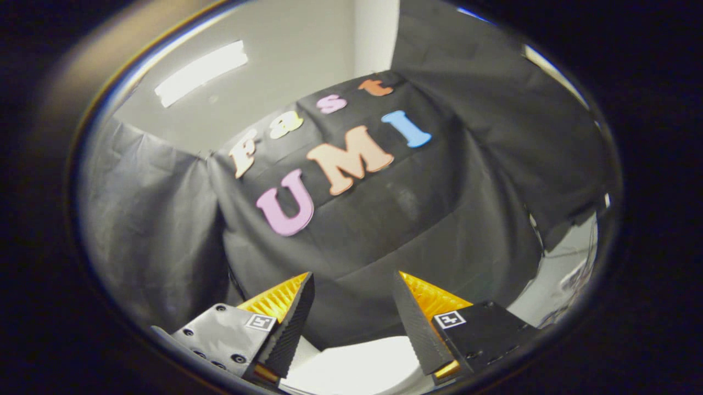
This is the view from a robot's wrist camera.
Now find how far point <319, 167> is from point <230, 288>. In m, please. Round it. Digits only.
0.84

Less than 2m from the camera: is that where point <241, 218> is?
yes

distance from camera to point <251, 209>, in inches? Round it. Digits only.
34

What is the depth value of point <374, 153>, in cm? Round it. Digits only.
79

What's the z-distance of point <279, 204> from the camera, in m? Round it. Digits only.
0.82

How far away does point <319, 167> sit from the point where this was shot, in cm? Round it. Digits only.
82

